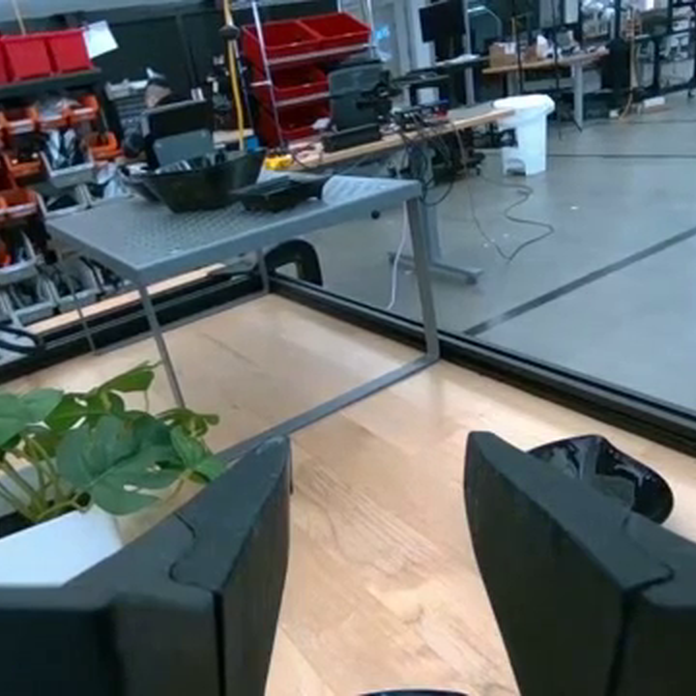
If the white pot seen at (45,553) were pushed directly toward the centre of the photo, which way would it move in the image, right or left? right
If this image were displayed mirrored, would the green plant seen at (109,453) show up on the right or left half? right
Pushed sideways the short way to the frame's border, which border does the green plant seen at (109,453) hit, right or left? left
